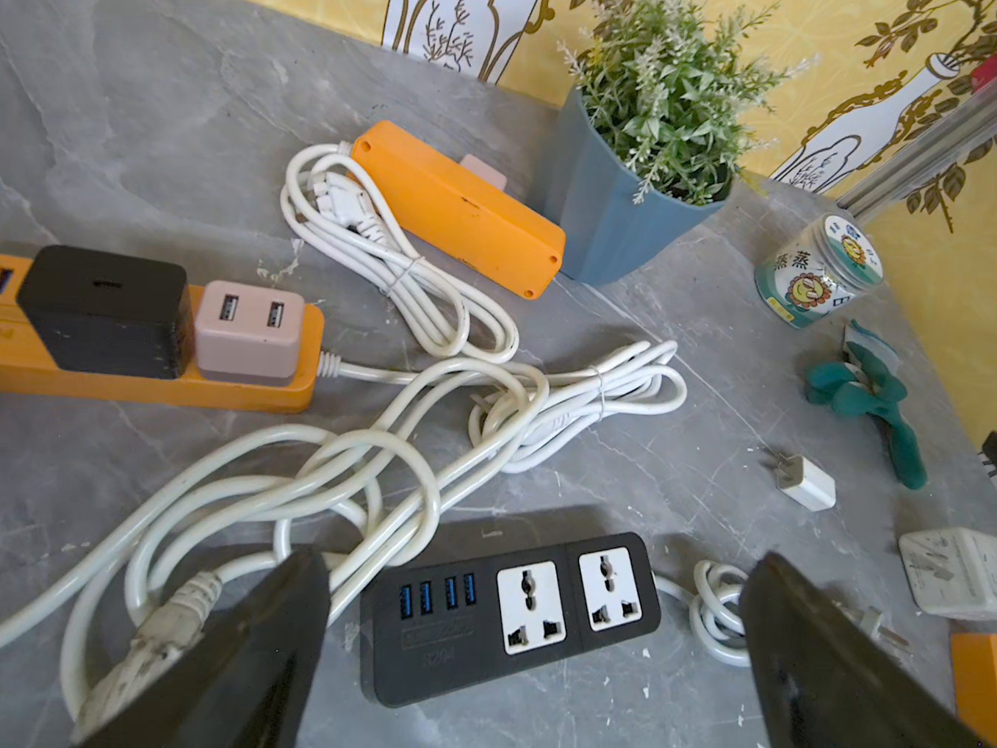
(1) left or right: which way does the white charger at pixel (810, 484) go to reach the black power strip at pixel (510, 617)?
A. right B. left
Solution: B
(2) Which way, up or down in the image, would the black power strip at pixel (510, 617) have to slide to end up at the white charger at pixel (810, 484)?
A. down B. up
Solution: B
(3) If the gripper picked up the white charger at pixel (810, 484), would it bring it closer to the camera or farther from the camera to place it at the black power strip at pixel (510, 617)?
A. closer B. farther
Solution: A
